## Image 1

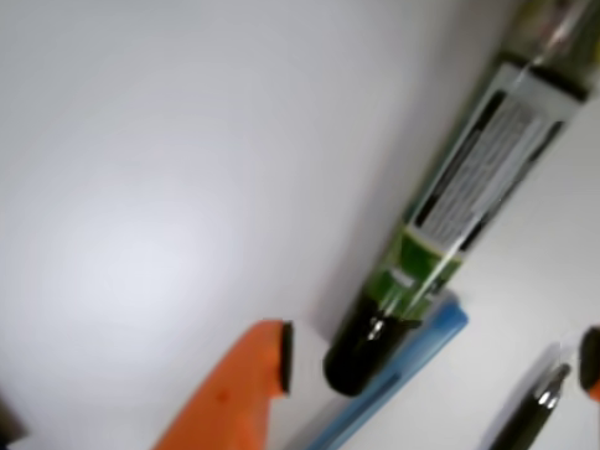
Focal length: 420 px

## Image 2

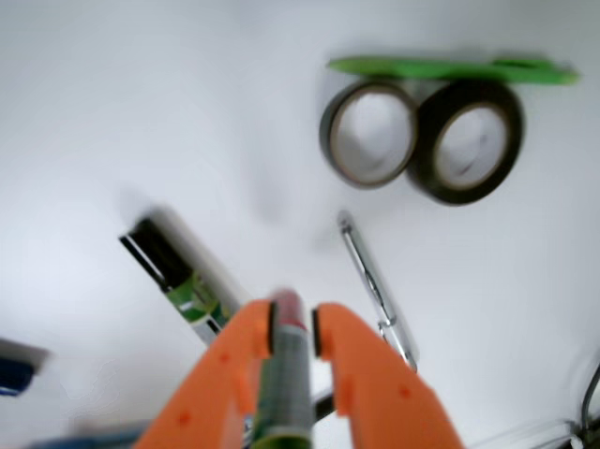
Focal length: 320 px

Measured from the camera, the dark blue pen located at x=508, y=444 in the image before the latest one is sixteen centimetres away.
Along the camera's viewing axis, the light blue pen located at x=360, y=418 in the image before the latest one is fifteen centimetres out.
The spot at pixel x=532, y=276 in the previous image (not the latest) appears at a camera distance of thirteen centimetres.
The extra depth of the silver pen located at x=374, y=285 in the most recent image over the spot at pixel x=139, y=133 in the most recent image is six centimetres.
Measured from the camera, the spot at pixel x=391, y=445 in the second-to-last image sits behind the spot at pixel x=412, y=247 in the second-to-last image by five centimetres.
